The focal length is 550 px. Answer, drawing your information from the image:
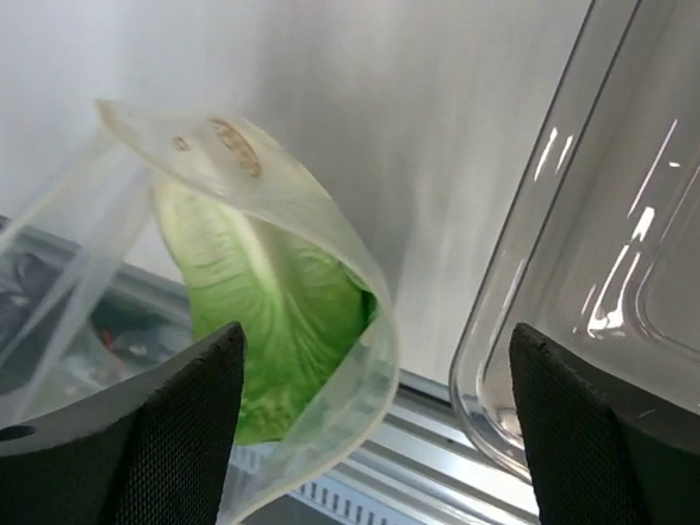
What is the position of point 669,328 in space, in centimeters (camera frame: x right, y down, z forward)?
(17.5, 3.6, 28.7)

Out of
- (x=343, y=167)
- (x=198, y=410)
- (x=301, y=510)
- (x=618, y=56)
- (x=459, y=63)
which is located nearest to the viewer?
(x=198, y=410)

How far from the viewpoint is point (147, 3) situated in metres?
0.437

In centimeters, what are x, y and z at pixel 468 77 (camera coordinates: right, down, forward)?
(6.9, -10.7, 32.0)

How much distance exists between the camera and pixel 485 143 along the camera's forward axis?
1.057 feet

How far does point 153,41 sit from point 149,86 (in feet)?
0.112

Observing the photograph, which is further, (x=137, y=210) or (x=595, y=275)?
(x=137, y=210)

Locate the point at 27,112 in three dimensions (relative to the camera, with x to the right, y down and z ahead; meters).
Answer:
(-0.311, -0.144, 0.549)

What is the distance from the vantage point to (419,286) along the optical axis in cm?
36.4

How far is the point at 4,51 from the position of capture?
1.791 ft

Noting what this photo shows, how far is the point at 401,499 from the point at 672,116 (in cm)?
31.7

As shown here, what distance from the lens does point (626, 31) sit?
0.272 metres

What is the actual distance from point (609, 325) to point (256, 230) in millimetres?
203

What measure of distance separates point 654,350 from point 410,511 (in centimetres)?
22.0

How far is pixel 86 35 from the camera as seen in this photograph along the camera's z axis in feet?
1.581

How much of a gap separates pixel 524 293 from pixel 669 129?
0.117 metres

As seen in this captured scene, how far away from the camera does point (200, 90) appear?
0.427 meters

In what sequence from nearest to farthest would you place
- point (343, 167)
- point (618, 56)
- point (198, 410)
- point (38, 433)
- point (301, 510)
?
point (38, 433) < point (198, 410) < point (618, 56) < point (343, 167) < point (301, 510)

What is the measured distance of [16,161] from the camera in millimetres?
577

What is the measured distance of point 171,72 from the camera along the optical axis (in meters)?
0.439

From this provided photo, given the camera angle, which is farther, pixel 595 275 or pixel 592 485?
pixel 595 275

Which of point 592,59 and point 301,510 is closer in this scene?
point 592,59

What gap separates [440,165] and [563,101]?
0.261ft
